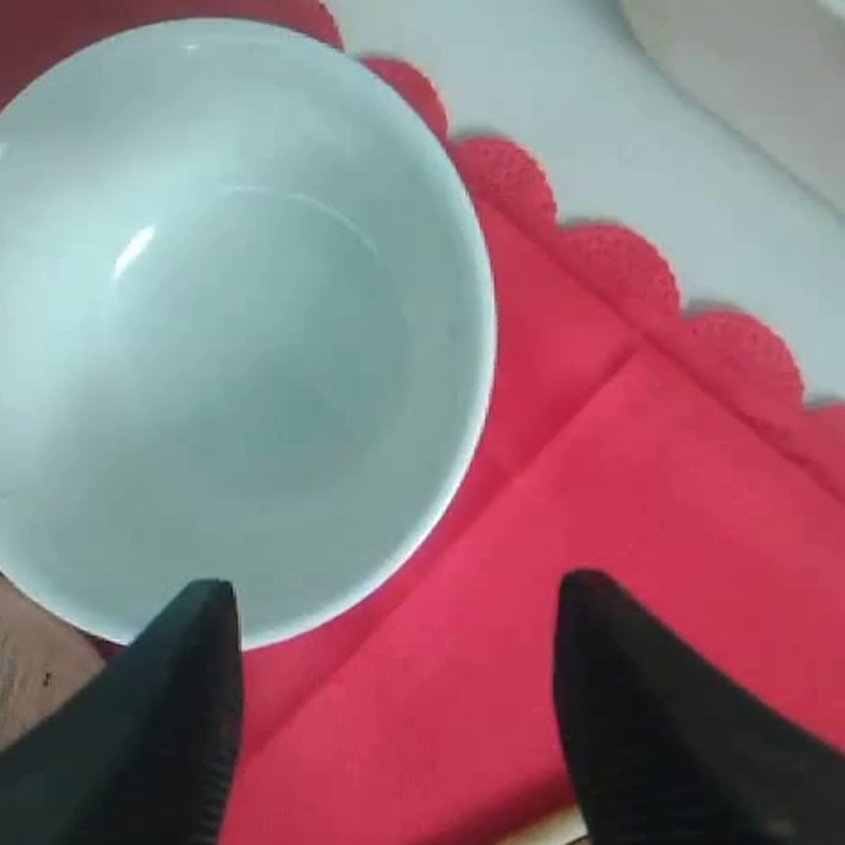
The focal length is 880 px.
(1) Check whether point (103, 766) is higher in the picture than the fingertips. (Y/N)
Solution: N
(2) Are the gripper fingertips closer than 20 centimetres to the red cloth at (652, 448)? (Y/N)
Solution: Y
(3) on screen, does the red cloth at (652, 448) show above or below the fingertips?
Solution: above
